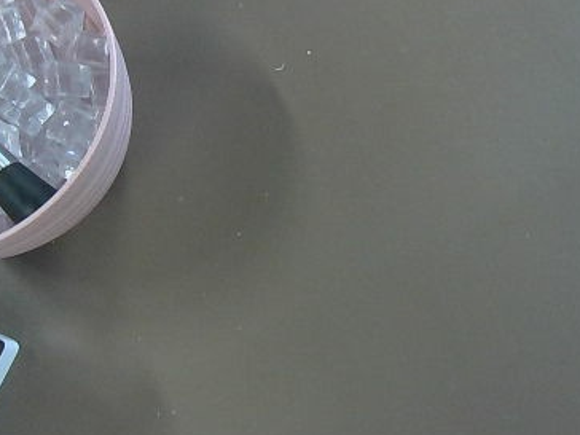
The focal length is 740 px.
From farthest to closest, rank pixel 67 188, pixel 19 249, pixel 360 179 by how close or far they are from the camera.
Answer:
pixel 360 179 > pixel 19 249 > pixel 67 188

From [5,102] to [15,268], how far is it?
112mm

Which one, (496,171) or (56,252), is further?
(56,252)

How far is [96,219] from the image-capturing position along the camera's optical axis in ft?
1.697

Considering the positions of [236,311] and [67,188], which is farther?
[236,311]

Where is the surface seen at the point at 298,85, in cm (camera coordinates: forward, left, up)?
(51.4, -0.6, 9.2)

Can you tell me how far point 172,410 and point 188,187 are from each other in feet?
0.481

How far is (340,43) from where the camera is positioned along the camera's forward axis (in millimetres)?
517

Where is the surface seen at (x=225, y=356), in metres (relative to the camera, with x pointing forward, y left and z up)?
(0.471, 0.040, -0.087)

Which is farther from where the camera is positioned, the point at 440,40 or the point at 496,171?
the point at 440,40

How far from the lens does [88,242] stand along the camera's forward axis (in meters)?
0.514

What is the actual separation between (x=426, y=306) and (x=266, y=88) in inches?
7.40

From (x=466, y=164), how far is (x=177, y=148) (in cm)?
19.7

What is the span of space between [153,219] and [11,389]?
0.465ft

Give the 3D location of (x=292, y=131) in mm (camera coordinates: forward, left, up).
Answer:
(505, -2, 59)

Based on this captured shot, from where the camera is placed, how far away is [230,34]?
21.15 inches

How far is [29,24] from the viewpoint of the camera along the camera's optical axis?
0.505 metres

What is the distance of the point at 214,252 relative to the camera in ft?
1.615

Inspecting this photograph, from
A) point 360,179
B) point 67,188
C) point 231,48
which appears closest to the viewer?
point 67,188

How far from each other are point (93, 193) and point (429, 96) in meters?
0.224

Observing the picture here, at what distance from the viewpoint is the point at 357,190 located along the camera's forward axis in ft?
1.586

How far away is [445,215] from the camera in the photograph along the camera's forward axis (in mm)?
466

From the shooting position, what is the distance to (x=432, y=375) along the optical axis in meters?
0.440
